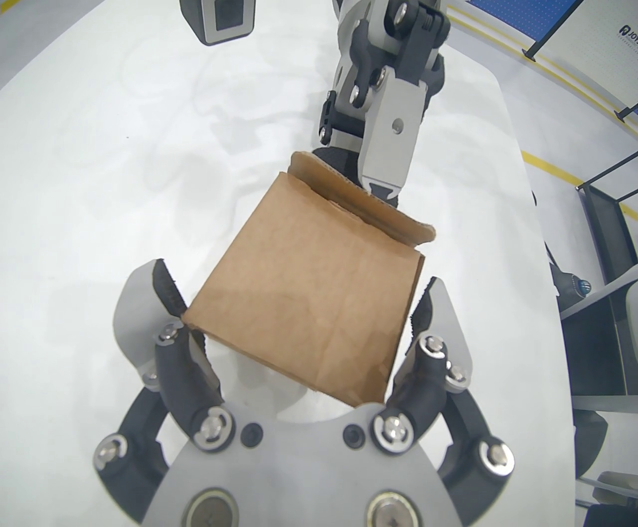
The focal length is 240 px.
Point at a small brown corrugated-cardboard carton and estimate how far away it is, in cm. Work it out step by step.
Position in the image: (311, 291)
Edges: (277, 370), (367, 193)
Size in pixels = √((367 − 277)² + (370 − 193)²) = 199 px
Actual size ≈ 8.2 cm
Distance = focal length × actual size / size in pixels = 240 × 8.2 / 199 = 9.9 cm
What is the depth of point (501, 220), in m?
0.276
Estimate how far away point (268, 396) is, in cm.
15.1
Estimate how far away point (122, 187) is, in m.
0.172
